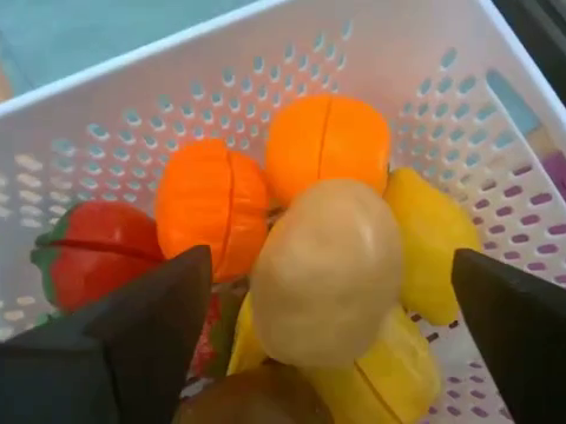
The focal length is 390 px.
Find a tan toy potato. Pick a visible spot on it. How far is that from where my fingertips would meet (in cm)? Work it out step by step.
Where the fingertips would meet: at (332, 275), depth ≈ 10.9 cm
Tan toy potato: at (327, 271), depth ≈ 10.6 cm
Ahead = object depth - fingertip depth = 10.6 - 10.9 = -0.3 cm
Right of the fingertips ≈ -0.2 cm
Down from the fingertips ≈ -0.2 cm
Straight-line distance = sqrt(ahead^2 + right^2 + down^2) = sqrt((-0.3)^2 + (-0.2)^2 + (-0.2)^2) = 0.4 cm
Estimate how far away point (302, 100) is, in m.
0.147
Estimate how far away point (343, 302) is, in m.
0.107
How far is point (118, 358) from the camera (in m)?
0.064
